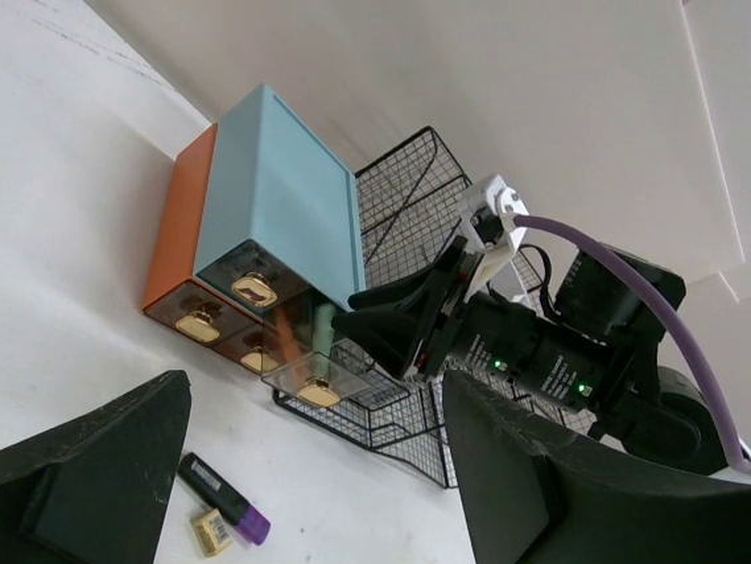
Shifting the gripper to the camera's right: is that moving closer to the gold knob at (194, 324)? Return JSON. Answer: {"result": "no"}
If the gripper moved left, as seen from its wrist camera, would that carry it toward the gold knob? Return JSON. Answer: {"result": "yes"}
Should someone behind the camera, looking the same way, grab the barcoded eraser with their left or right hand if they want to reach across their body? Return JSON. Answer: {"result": "right"}
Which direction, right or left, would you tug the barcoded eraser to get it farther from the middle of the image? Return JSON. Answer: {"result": "left"}
